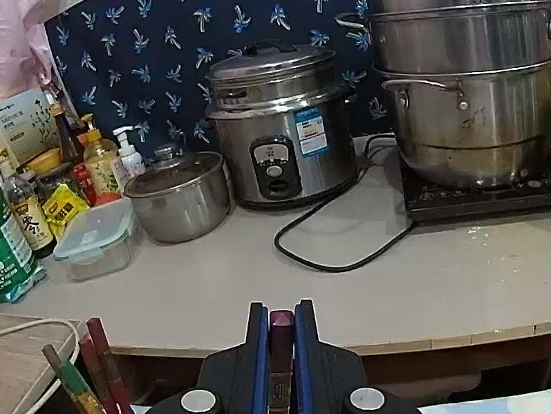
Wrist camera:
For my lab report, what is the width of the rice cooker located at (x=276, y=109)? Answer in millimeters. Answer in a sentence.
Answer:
The rice cooker located at (x=276, y=109) has a width of 225 mm.
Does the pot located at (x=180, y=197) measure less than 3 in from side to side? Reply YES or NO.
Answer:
NO.
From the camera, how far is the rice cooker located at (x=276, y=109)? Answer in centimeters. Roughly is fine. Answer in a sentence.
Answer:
The camera is separated from the rice cooker located at (x=276, y=109) by 66 cm.
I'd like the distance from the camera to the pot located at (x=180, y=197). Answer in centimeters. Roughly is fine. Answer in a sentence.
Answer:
From the lens, the pot located at (x=180, y=197) is about 71 cm away.
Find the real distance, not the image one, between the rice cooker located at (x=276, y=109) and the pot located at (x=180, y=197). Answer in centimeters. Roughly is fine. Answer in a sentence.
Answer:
The rice cooker located at (x=276, y=109) and the pot located at (x=180, y=197) sit about 22 cm from each other.
